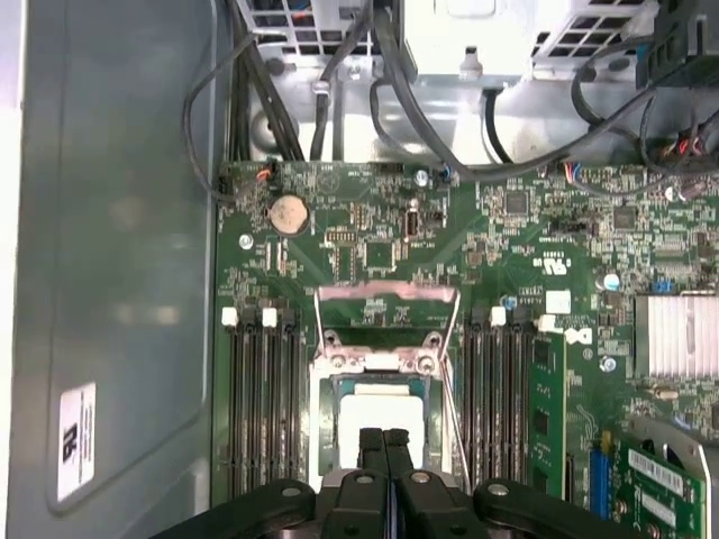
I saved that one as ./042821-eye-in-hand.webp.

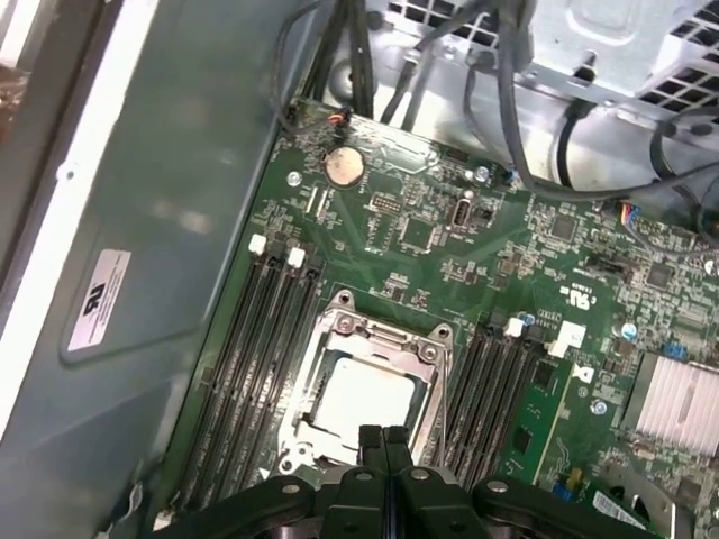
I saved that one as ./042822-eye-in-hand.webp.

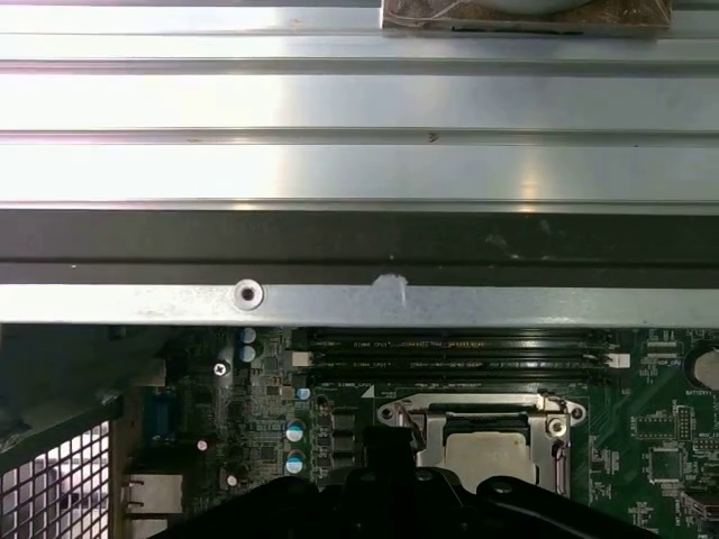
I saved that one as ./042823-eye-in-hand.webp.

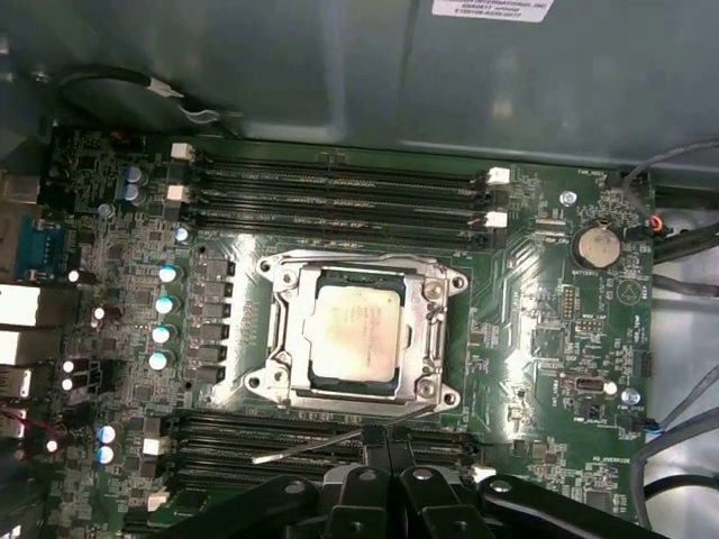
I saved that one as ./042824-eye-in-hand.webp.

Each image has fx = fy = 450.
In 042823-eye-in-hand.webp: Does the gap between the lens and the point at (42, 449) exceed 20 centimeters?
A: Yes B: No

B

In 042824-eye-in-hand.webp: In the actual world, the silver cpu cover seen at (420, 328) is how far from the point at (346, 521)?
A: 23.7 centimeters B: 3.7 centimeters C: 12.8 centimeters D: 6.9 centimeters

C

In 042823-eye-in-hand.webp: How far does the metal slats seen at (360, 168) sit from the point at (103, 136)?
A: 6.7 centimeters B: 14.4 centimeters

B

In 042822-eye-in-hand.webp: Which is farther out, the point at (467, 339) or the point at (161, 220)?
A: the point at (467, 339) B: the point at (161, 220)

A

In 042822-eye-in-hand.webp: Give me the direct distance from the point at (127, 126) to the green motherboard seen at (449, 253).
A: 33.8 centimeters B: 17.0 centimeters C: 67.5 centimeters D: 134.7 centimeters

B

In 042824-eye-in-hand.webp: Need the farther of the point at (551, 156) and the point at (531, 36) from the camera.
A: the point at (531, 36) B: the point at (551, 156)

B

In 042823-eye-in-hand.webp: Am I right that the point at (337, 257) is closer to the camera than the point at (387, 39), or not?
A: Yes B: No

A

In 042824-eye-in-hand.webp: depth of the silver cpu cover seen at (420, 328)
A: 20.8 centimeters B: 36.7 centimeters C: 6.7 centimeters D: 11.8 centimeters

A

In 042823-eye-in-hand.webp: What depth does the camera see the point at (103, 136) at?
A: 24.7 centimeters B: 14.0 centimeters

A

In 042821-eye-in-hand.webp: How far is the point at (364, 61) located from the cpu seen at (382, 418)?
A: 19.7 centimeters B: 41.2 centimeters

A

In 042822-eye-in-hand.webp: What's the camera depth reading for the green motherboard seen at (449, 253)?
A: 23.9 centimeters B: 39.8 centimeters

A

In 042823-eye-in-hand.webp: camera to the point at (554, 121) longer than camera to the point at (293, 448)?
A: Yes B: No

A

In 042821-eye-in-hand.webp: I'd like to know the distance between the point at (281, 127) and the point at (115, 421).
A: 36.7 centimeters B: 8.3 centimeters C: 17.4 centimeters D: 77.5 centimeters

C

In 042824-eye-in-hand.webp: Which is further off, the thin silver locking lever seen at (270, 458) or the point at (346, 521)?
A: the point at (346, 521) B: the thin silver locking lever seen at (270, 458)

B

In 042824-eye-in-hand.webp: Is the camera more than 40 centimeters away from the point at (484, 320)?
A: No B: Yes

A

